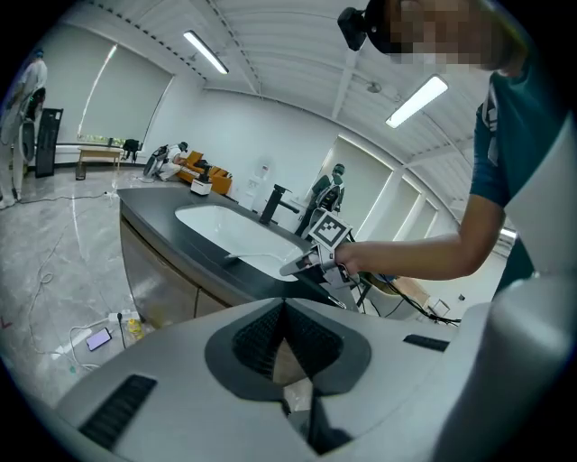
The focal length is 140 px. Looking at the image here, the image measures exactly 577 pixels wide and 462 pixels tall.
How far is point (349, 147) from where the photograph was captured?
108.80 inches

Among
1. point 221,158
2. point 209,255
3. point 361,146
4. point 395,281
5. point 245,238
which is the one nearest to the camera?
point 209,255

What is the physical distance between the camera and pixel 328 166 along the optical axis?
9.625ft

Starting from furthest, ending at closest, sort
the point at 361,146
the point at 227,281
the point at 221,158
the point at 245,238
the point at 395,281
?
1. the point at 221,158
2. the point at 361,146
3. the point at 395,281
4. the point at 245,238
5. the point at 227,281

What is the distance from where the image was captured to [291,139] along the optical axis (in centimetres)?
283.6

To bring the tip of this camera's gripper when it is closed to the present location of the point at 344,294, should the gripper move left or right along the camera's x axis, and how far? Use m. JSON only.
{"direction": "right", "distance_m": 0.179}

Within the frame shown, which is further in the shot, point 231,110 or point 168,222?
point 231,110

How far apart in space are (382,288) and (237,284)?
2855 mm

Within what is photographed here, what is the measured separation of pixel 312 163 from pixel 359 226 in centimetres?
194.0

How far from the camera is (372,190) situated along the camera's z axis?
9.685ft

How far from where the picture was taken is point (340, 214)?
10.473 ft

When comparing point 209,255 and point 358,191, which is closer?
point 209,255

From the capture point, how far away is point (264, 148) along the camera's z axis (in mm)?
2959

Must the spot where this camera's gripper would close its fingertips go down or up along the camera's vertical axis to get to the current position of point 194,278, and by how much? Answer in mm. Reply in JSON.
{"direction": "down", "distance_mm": 50}

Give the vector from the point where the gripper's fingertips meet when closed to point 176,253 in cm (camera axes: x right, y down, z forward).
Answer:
(-23.7, -0.6, 12.4)

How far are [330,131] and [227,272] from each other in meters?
3.589

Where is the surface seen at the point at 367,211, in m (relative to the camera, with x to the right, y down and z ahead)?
(2.015, -0.467, 3.102)

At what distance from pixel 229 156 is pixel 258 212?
5.447 ft

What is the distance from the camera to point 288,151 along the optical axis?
291.4cm

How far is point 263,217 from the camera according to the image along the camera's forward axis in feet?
2.041

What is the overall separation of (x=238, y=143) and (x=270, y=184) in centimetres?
136.6

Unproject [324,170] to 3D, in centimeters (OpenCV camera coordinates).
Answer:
(86.8, -140.6, 296.5)

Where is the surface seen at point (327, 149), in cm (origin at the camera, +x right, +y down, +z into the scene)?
(94.3, -187.3, 280.6)

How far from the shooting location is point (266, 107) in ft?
8.795

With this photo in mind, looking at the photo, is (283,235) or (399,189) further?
(399,189)

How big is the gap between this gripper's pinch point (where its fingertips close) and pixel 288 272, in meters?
0.214

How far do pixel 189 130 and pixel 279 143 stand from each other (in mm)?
2868
